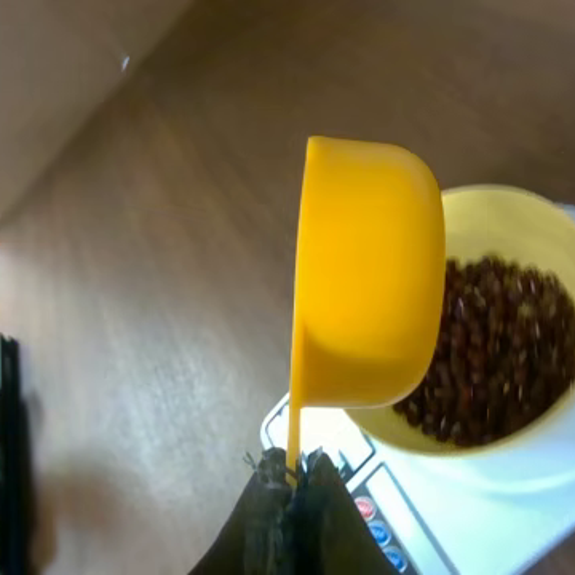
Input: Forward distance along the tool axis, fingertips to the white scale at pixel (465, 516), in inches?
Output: approximately 3.7 in
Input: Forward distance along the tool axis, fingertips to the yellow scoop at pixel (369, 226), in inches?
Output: approximately 1.0 in
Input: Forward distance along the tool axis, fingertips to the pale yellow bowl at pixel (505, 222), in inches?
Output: approximately 6.0 in
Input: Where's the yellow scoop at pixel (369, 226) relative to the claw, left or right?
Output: right
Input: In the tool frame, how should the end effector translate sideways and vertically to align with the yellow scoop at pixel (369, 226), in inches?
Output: right by 0.5 in, then up by 1.6 in
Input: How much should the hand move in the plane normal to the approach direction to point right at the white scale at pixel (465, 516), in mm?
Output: right by 71 mm, then down by 118 mm
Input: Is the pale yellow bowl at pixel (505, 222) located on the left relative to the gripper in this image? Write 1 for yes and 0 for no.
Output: 0
